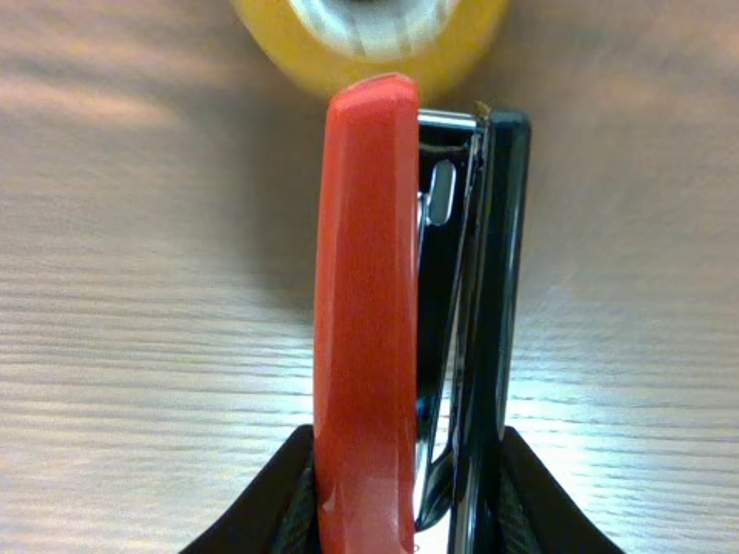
- depth of the spot at (622, 202): 12.0 centimetres
- depth of the spot at (559, 327): 12.9 centimetres
- depth of the stapler @ (367, 277): 6.7 centimetres
- depth of the spot at (242, 522): 6.2 centimetres
- depth of the spot at (297, 248): 13.1 centimetres
- depth of the spot at (684, 311): 12.5 centimetres
- the spot at (128, 476) z distance from camera: 15.2 centimetres
